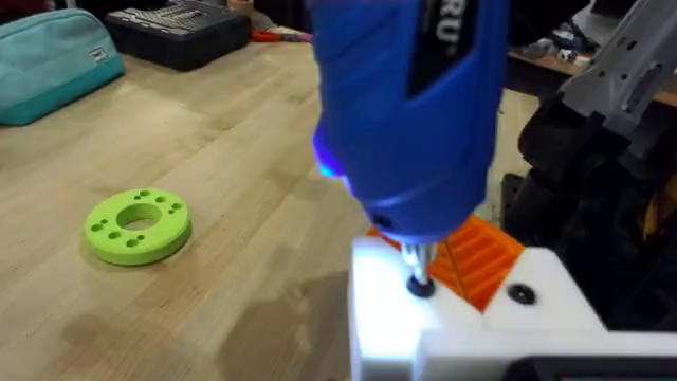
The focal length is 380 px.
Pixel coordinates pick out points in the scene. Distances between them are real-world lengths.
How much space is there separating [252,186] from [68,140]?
0.24 m

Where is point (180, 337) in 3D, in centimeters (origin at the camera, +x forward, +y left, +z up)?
(29.6, 11.9, -11.0)

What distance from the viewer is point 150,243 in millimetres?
338

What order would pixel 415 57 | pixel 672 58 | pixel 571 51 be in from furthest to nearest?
1. pixel 571 51
2. pixel 672 58
3. pixel 415 57

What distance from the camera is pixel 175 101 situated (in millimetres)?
587

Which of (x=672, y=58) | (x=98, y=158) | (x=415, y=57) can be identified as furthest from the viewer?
(x=98, y=158)

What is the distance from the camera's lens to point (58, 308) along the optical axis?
299 mm

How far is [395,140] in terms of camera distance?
0.12 meters

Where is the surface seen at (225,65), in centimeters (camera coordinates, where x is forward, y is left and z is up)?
(72.7, 20.7, 24.4)

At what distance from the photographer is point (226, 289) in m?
0.34

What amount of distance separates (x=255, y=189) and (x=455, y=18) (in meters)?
0.37

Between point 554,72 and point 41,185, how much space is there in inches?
70.95

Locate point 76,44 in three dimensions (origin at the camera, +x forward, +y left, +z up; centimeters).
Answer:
(54.7, 36.7, 21.2)

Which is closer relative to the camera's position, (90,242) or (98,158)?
(90,242)

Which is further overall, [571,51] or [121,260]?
[571,51]

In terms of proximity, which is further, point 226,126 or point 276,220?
point 226,126

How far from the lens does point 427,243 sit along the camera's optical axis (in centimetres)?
14.2

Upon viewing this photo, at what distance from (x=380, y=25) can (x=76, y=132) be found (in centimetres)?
50.5

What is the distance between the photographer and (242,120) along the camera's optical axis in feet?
1.87

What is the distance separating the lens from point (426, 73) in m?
0.11

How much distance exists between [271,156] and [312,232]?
149 mm

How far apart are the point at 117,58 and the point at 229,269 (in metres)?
0.46

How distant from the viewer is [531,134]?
407 mm
